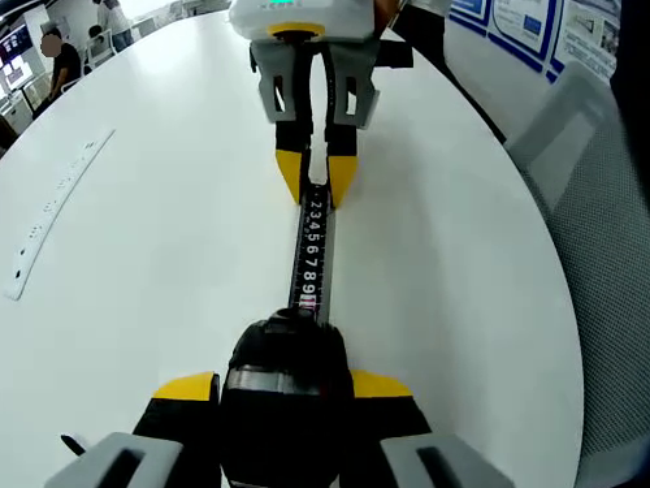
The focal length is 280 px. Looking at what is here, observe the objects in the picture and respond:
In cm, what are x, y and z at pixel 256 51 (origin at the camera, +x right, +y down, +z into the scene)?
(-4.4, -13.7, 15.5)

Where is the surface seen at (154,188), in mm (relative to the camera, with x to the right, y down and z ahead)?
(-172, -59, 236)

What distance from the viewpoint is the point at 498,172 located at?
0.271 metres

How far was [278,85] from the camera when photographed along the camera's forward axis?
0.573ft

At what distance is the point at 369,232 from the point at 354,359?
0.098 meters

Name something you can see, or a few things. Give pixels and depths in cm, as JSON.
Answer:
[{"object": "black tape measure case", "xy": [285, 420], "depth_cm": 7.3}]

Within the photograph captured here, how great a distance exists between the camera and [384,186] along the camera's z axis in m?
0.242

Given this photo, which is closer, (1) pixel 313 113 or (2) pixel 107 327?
(2) pixel 107 327

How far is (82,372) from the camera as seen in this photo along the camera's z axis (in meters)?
0.129

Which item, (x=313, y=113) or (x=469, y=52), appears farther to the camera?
(x=469, y=52)

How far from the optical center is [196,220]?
21.3 cm

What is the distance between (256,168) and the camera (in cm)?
25.0

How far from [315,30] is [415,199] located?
0.165m

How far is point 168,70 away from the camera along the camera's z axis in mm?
460

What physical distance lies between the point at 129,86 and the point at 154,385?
649mm

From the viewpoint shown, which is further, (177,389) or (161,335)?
(161,335)

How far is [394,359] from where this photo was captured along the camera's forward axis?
15.8 centimetres

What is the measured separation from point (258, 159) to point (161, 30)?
5.297ft
